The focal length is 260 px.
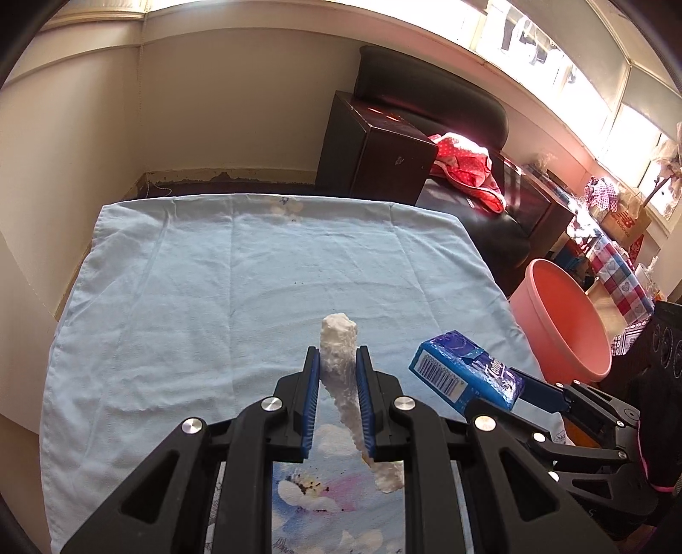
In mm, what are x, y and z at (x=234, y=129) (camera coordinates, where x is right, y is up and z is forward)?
(-493, 756, 1009)

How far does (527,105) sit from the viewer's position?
0.954 m

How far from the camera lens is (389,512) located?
13.1cm

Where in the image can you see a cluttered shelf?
(617,239)

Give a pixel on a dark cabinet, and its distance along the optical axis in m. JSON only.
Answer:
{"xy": [374, 166], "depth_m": 0.561}

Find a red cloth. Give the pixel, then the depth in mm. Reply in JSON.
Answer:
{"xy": [464, 164], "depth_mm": 837}

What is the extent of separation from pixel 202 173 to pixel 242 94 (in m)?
0.472

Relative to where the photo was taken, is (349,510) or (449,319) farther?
(449,319)

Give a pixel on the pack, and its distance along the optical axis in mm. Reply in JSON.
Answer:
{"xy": [462, 373], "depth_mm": 138}

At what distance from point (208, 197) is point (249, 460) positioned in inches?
12.07

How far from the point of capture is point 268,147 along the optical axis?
1.132 meters

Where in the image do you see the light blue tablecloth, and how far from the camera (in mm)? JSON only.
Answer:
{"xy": [213, 277], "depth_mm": 231}

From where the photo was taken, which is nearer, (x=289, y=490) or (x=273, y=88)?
(x=289, y=490)

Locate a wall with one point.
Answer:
[64, 128]

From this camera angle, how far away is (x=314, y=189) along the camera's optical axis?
1290 mm

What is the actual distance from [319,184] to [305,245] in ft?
3.073

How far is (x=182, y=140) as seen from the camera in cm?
97.1

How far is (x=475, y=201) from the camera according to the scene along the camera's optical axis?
0.821 metres

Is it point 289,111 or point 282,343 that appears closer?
point 282,343

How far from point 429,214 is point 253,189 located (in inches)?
42.55

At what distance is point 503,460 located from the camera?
0.169 ft

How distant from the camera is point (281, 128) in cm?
105.9

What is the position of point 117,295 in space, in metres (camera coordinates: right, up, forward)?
(-0.213, -0.006, 0.186)
